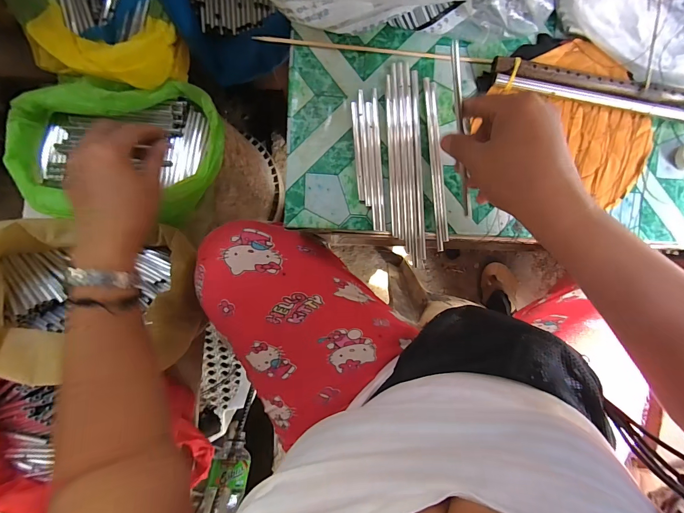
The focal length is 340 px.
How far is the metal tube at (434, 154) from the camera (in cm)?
34.1
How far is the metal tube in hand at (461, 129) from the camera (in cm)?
29.2
